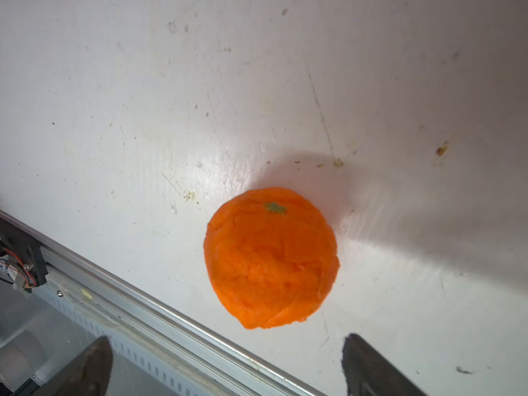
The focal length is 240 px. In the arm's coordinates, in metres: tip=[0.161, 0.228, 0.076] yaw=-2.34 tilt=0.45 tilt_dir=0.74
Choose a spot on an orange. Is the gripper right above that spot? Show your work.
Orange: at (269, 244)
Where the gripper would land: (249, 314)
Error right in the image ≈ 0.005 m
Error up in the image ≈ 0.032 m
Image right, in the arm's axes = (cos(yaw), sin(yaw)) = (cos(-2.34), sin(-2.34)) = (-0.696, -0.718)
Image up, in the arm's axes = (-sin(yaw), cos(yaw)) = (0.718, -0.696)
Move = error right × image right + error up × image up = 0.005 × (-0.696, -0.718) + 0.032 × (0.718, -0.696) = (0.019, -0.026) m
New position = tip + move = (0.161, 0.228) + (0.019, -0.026) = (0.180, 0.202) m
Distance to move = √(0.019² + (-0.026)²) = 0.032 m
Lined up (within 0.02 m)? 0.032 ≥ 0.02, so no
